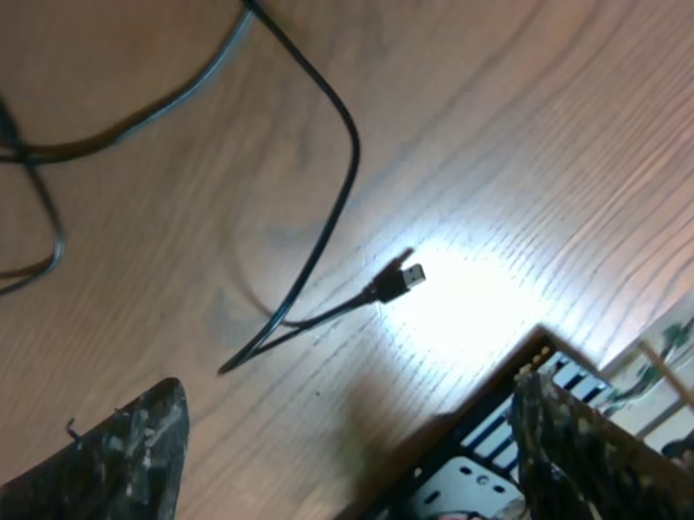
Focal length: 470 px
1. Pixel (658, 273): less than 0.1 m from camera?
no
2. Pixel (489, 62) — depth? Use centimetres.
roughly 26.3 cm
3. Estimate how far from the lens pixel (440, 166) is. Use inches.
roughly 11.2 in
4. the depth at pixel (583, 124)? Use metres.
roughly 0.280 m
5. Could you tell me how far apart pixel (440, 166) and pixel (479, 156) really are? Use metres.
roughly 0.024 m
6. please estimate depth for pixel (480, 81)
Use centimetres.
roughly 26.6 cm
